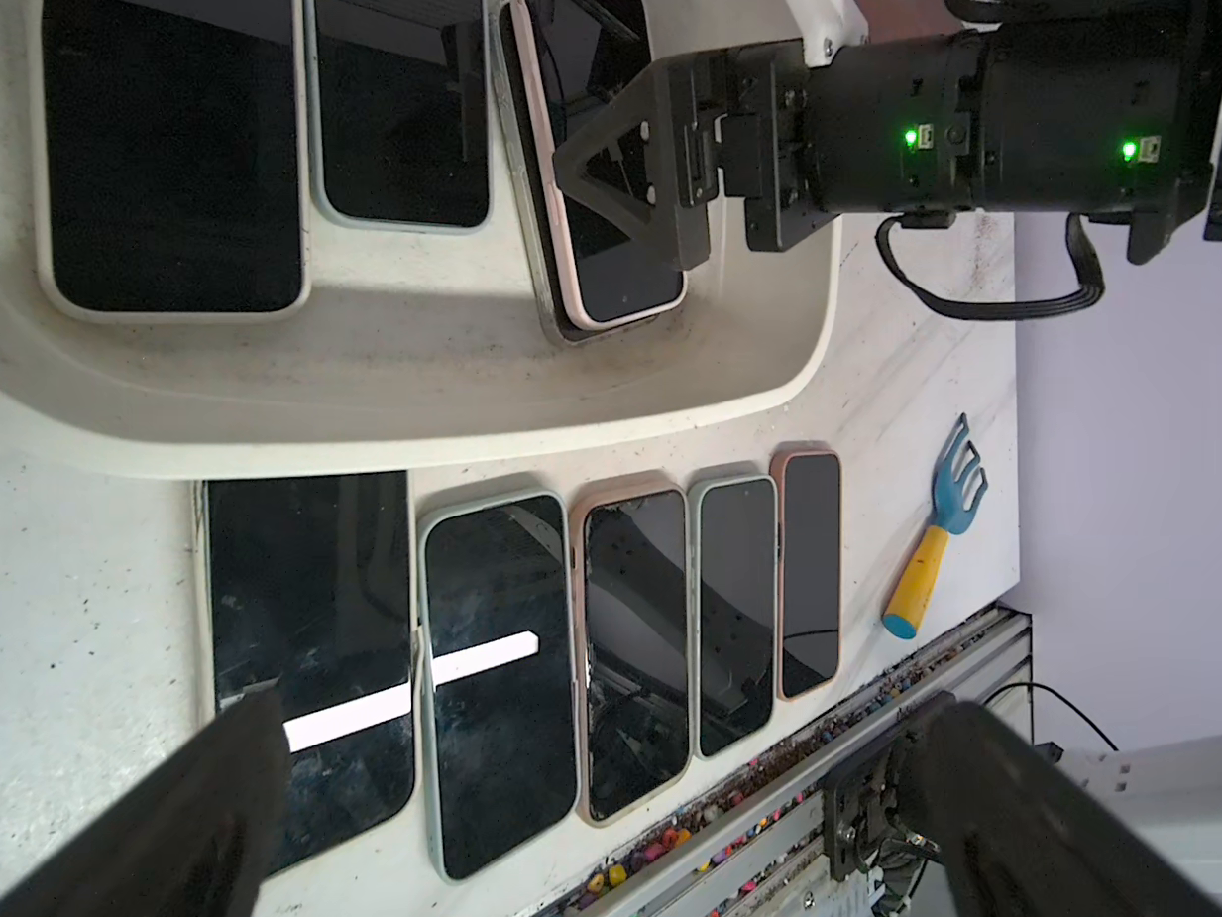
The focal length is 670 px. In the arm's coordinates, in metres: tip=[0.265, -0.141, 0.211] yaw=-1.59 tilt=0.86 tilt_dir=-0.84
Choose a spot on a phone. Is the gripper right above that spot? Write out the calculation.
Phone: at (395, 15)
Where the gripper would land: (273, 542)
Offset right in the picture ≈ 0.037 m
Offset up in the picture ≈ 0.194 m
Picture right, in the arm's axes = (cos(yaw), sin(yaw)) = (cos(-1.59), sin(-1.59)) = (-0.019, -1.000)
Picture up, in the arm's axes = (-sin(yaw), cos(yaw)) = (1.000, -0.019)
Move = offset right × picture right + offset up × picture up = 0.037 × (-0.019, -1.000) + 0.194 × (1.000, -0.019) = (0.193, -0.041) m
Target = tip + move = (0.265, -0.141) + (0.193, -0.041) = (0.458, -0.182) m
Length of the move = √(0.193² + (-0.041)²) = 0.197 m
Lined up (within 0.02 m)? 0.197 ≥ 0.02, so no
